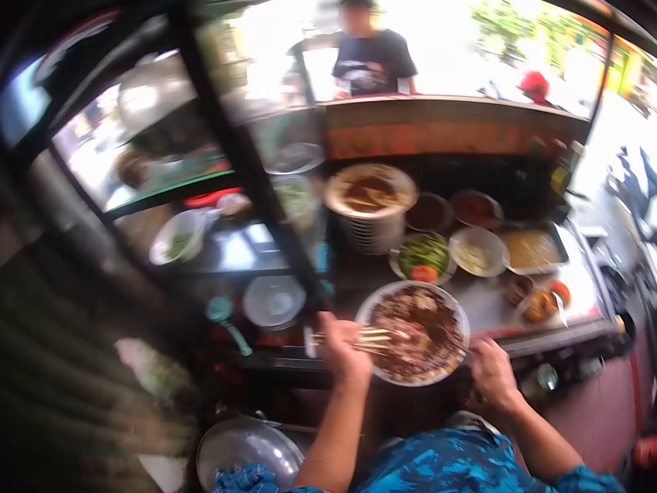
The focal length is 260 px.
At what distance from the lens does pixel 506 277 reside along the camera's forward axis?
59.3 cm

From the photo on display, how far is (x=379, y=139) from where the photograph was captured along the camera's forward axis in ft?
2.216

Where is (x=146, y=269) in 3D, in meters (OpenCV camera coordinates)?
(-0.438, 0.050, 0.517)

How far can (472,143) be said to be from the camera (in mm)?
624

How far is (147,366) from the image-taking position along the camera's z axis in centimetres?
50.8

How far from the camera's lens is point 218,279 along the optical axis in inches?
27.02

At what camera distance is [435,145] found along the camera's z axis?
2.183 ft

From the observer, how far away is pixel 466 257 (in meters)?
0.624

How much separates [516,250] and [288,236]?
594mm

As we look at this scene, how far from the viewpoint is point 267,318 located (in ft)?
2.027

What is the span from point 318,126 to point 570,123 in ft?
2.410

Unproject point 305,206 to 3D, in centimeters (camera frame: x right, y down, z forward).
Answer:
(-4.5, -7.6, 50.1)

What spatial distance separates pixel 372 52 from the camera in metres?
1.030

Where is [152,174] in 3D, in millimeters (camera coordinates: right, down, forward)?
(-347, -139, 414)
